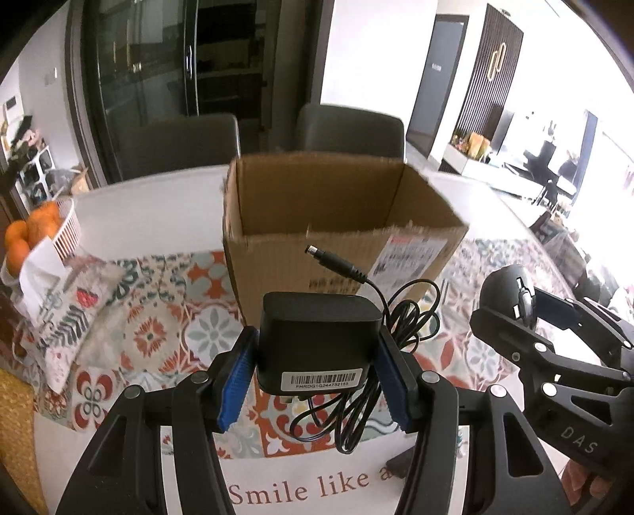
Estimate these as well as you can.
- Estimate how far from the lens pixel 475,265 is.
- Maybe 41.1 cm.
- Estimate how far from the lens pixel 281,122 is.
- Maybe 137.7 cm.
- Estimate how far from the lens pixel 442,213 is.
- Maybe 25.2 cm.
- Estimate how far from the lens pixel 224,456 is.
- Maybe 18.7 cm.
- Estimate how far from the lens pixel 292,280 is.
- Maybe 22.0 cm.
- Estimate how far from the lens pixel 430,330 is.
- Maybe 31.2 cm.
